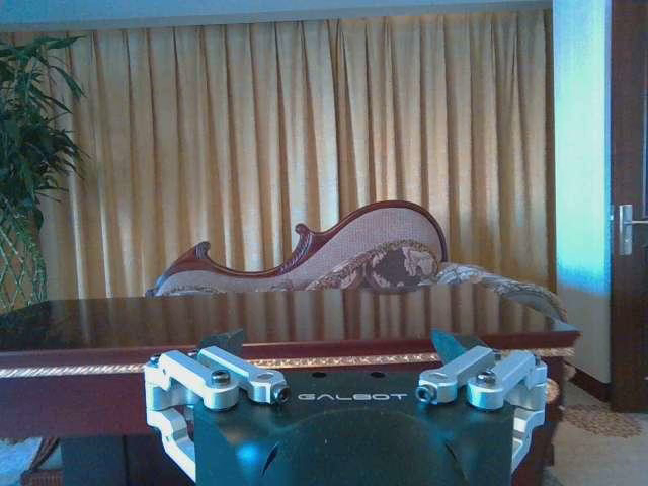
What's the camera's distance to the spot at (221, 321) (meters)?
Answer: 0.78 m
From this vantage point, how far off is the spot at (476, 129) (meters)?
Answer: 2.77 m
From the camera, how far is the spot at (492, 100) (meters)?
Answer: 2.75 m
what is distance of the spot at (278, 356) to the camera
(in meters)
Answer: 0.64 m
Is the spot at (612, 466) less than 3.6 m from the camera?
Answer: yes
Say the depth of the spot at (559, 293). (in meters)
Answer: 2.36 m
